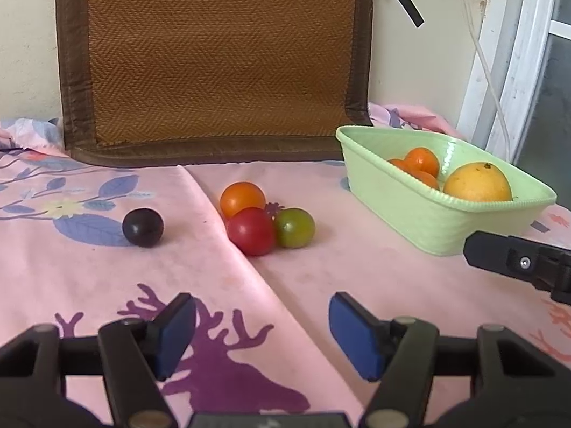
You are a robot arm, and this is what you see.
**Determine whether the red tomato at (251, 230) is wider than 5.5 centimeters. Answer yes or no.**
No

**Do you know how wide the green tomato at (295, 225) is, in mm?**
About 26 millimeters

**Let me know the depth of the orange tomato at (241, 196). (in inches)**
About 10.9 inches

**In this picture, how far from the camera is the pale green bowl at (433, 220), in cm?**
About 26.2 centimeters

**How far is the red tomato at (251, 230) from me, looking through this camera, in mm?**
About 240 millimeters

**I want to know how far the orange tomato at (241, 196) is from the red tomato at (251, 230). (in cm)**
About 4.3 centimeters

